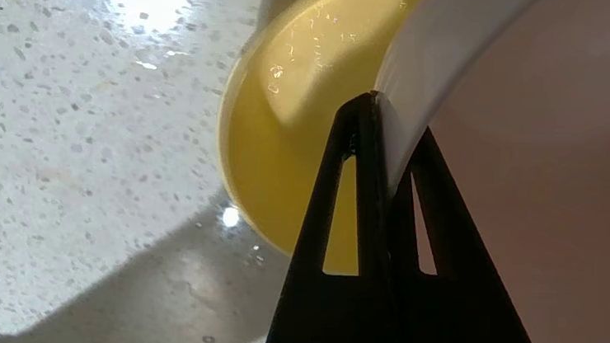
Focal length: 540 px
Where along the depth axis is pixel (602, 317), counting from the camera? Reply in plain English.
The estimated depth of pixel (602, 317) from the camera is 15.6 cm.

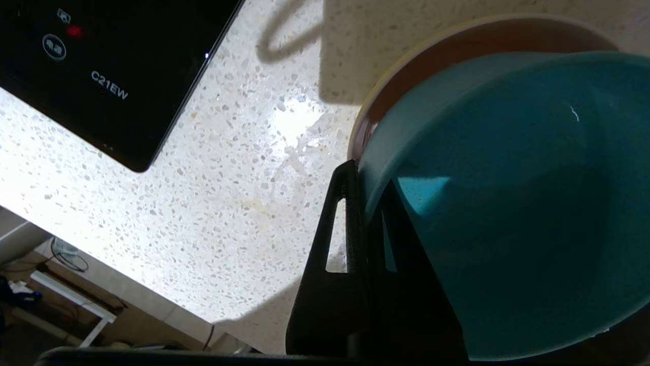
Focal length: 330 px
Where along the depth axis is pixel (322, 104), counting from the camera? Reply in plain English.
The estimated depth of pixel (322, 104) from the camera is 18.7 cm.

